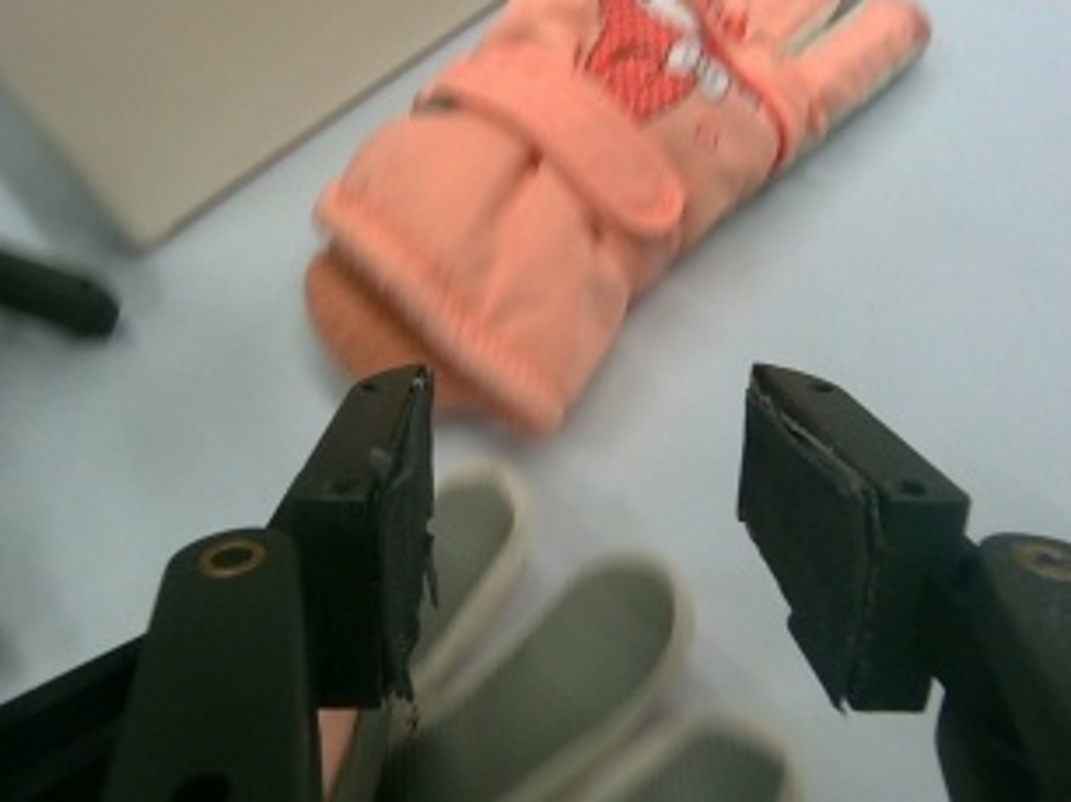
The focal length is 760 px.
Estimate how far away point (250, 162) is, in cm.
25.8
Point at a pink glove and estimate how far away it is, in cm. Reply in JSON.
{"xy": [656, 75], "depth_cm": 18.9}
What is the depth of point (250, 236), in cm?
24.5
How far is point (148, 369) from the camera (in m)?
0.23
